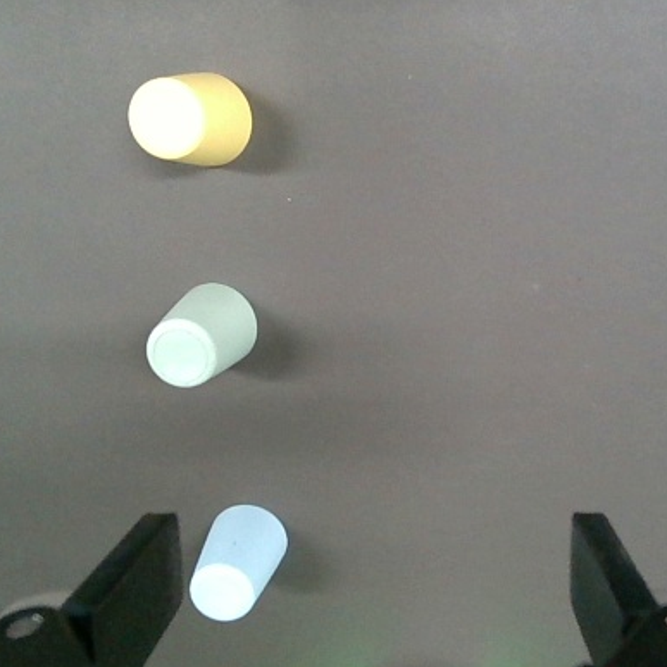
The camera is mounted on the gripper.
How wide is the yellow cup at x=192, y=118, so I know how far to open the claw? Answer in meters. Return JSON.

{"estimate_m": 0.063}

